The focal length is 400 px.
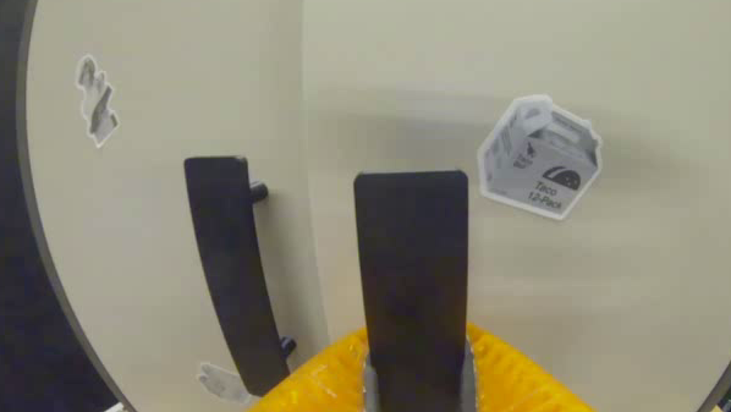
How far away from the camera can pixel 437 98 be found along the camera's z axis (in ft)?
0.458

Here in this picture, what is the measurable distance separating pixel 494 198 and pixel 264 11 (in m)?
0.139

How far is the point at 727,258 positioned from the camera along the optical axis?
0.449ft

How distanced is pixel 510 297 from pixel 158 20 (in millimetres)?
236

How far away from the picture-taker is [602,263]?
0.151 meters

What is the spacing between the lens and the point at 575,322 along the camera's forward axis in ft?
0.534

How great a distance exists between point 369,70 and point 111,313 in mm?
257

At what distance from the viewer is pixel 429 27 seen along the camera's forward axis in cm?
13.1

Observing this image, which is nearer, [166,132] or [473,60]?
[473,60]

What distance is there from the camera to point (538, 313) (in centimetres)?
16.4

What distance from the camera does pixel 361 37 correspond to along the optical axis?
0.447ft

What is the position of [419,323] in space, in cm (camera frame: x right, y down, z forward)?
(1.6, 4.2, 11.8)

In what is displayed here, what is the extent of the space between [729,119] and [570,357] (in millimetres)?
155

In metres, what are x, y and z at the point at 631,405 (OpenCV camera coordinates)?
(0.157, 0.147, 0.172)

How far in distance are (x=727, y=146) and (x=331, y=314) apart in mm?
207

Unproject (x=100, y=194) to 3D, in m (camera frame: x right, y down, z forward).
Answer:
(-0.164, -0.004, 0.202)

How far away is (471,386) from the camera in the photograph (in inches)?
3.77

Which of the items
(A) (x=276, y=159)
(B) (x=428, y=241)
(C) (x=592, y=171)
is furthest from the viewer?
(A) (x=276, y=159)

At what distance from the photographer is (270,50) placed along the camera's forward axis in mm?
160

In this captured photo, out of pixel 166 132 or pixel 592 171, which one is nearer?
pixel 592 171

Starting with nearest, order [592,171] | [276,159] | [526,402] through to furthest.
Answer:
[526,402] < [592,171] < [276,159]

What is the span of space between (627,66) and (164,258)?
0.253 meters
